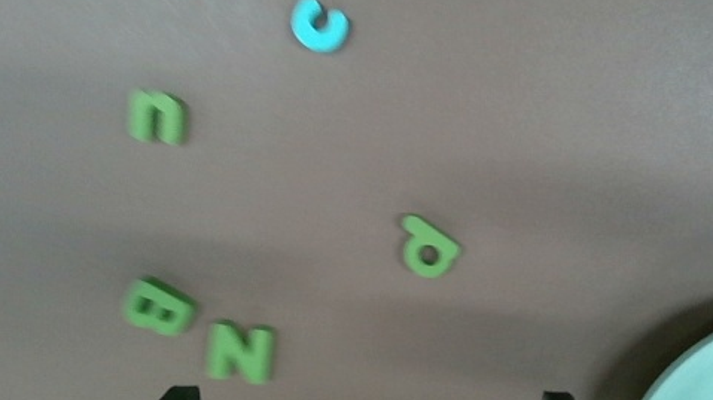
Prompt: Looking at the small green letter at (157,307), how wide is it? Answer in a sentence.
Response: I'd estimate 0.024 metres.

Prompt: Along the viewing direction, how far away is the small green letter at (157,307)? Tell me briefly.
Response: 0.299 metres, roughly.

Prompt: What is the longest dimension of the small green letter at (157,307)? Answer in a sentence.
Response: It measures roughly 0.035 metres.

